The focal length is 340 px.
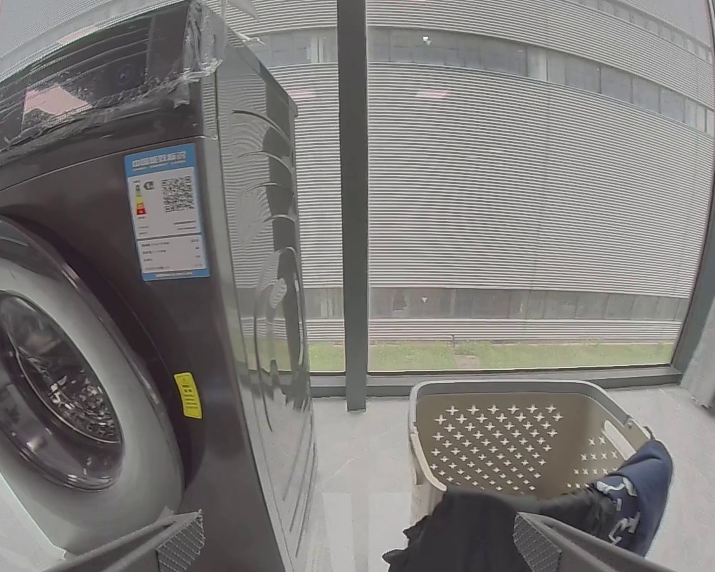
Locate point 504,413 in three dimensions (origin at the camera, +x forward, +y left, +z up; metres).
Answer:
(0.571, -0.278, -0.231)

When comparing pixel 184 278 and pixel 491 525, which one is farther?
pixel 491 525

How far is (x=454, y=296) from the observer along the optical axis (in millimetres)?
1108

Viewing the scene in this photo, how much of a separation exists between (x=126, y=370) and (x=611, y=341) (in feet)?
5.051

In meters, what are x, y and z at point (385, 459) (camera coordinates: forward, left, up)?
(0.819, -0.078, -0.459)

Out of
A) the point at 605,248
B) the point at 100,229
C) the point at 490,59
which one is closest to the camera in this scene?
the point at 100,229

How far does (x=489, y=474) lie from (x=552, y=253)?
788 millimetres

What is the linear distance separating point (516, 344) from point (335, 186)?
830 millimetres

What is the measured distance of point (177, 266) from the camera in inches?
10.56

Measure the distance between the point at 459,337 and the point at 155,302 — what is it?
40.83 inches

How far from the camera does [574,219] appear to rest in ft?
3.413

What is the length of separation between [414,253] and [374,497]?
2.358 ft

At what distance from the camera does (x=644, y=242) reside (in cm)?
105.7

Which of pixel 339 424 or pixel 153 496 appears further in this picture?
pixel 339 424

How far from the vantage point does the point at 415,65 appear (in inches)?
36.13

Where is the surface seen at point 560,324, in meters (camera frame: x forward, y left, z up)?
(1.140, -0.752, -0.119)

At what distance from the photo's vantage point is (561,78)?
0.917 m

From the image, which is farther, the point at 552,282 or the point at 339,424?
the point at 552,282

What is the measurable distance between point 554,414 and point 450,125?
2.724 feet

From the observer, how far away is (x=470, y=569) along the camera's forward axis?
1.038 ft

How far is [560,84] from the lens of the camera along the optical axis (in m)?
0.923

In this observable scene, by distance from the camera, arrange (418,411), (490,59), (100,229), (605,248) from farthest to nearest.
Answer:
(605,248) > (490,59) > (418,411) > (100,229)

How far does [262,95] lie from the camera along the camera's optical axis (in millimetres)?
386
